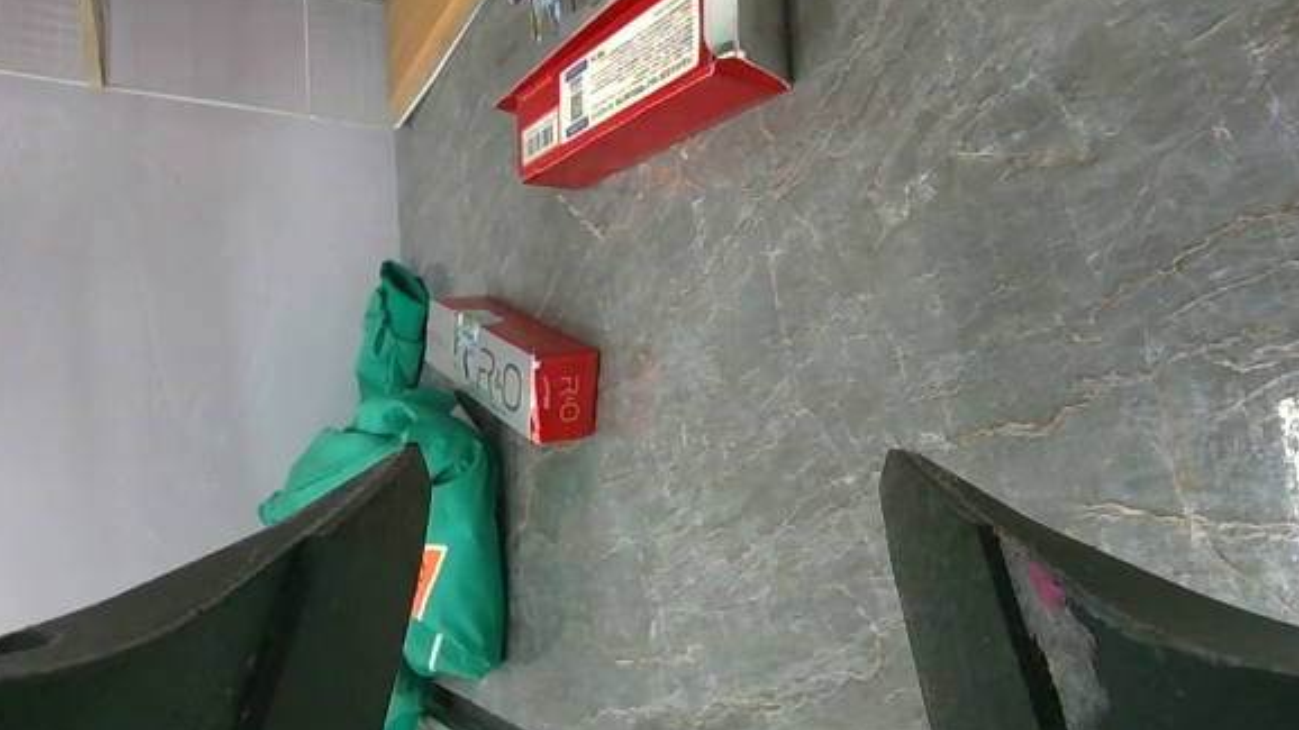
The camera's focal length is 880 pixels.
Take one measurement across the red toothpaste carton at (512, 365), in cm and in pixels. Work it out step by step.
Real span: about 5.8 cm
Opposite edges: (490, 410), (535, 322)
Span in the image = sqrt((535 - 490)^2 + (410 - 322)^2) = 99 px
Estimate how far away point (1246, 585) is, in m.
0.206
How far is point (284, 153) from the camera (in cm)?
83.9
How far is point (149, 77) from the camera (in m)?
0.792
